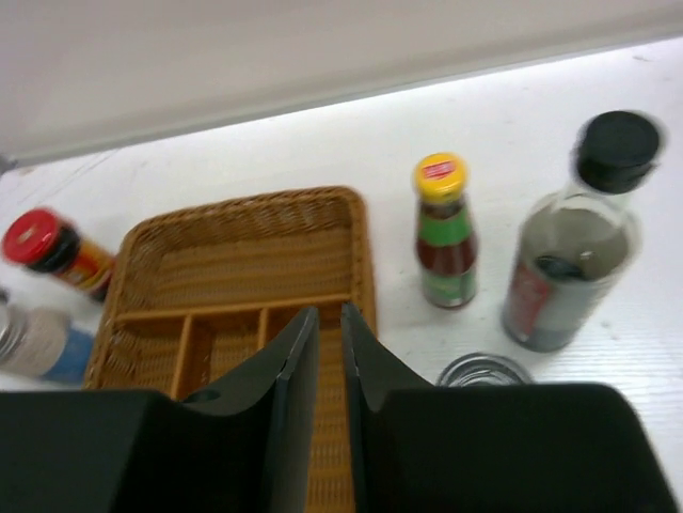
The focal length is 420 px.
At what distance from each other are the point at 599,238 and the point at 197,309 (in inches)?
13.71

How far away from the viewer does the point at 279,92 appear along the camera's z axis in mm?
614

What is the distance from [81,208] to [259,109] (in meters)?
0.309

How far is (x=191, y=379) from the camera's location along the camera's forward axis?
0.412 meters

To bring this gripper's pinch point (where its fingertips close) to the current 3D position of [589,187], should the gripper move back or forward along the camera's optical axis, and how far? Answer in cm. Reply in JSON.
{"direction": "forward", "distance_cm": 3.9}

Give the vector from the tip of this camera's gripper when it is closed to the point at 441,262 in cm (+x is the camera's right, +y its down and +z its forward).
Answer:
(8.1, -1.8, 17.6)

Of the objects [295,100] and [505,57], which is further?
[295,100]

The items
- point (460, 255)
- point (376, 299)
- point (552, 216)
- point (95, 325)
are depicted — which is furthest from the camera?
point (95, 325)

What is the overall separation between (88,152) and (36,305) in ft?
0.908

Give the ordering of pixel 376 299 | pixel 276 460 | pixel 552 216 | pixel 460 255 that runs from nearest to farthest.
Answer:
pixel 276 460, pixel 552 216, pixel 460 255, pixel 376 299

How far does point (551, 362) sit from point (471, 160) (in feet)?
0.787

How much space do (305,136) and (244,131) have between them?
0.100 meters

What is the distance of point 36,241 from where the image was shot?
419 millimetres

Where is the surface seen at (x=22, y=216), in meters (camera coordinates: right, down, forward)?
(-0.339, -0.046, 0.439)

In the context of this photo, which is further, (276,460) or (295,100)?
(295,100)

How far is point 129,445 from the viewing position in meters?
0.031

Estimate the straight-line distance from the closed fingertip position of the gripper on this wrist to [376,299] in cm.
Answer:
29.4

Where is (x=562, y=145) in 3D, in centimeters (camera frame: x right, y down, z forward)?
(24.5, -12.7, 46.5)

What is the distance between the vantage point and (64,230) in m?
0.434

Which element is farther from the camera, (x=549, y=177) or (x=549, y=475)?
(x=549, y=177)

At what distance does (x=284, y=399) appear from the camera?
7.2 centimetres

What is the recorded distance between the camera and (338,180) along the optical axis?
0.524m

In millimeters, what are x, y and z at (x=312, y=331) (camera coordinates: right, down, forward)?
(-9, 21, 122)

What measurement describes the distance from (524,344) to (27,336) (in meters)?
0.443

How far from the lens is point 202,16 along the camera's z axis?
0.503 metres

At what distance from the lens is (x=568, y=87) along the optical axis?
1.633ft

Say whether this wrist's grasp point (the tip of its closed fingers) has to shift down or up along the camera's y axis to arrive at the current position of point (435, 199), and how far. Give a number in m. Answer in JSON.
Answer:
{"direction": "up", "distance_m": 0.057}
